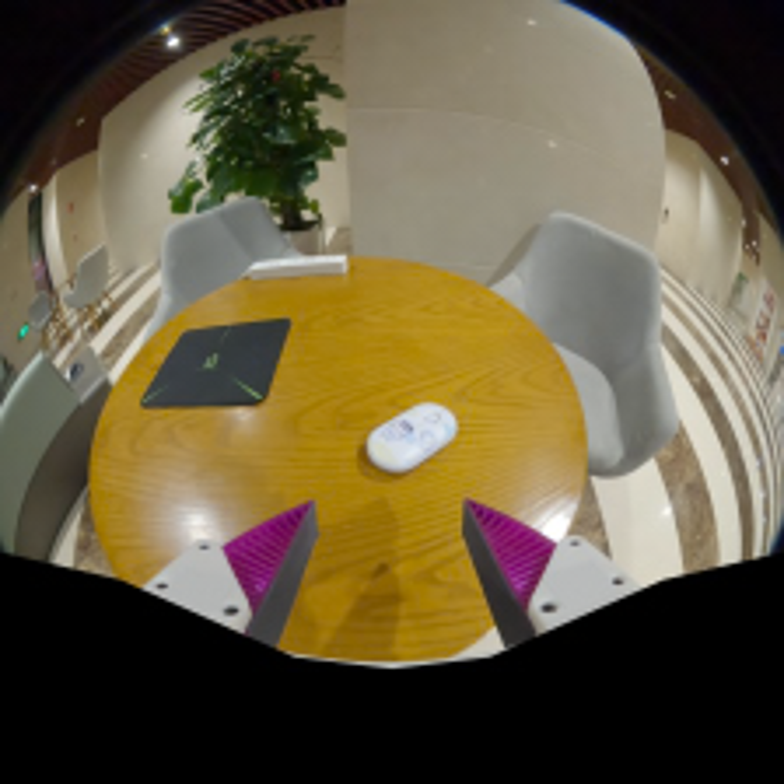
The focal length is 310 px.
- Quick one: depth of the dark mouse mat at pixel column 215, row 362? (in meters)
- 0.433 meters.
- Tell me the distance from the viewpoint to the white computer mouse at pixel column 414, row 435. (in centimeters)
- 31.3 centimeters.
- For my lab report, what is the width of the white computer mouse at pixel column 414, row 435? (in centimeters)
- 5.2 centimeters.
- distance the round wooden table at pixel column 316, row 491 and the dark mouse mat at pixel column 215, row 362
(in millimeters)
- 291 millimeters.
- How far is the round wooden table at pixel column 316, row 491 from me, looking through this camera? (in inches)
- 11.6 inches.
